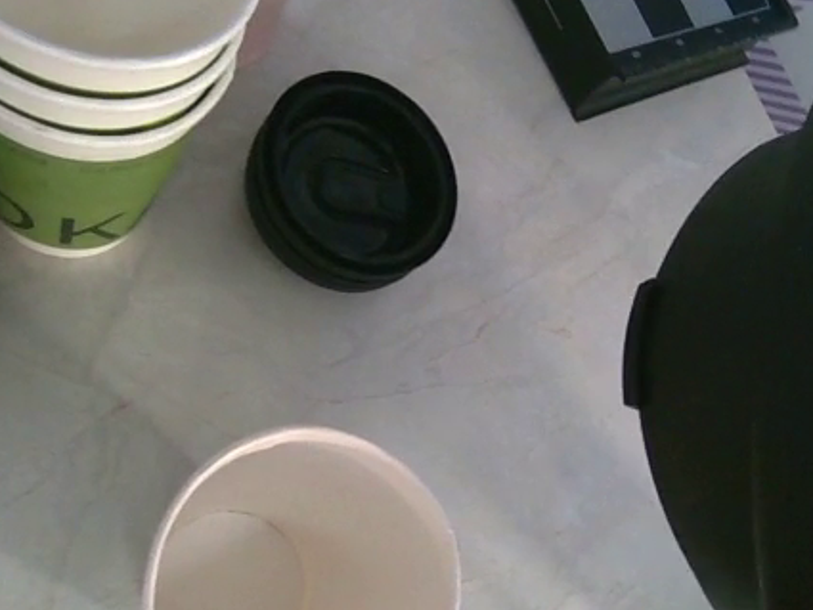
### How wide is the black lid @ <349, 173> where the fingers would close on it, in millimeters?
88 millimeters

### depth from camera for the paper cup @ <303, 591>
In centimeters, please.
30.9 centimeters

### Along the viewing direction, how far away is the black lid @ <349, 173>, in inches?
13.1 inches

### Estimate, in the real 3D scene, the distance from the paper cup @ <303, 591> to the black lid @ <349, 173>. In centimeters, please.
18.2 centimeters

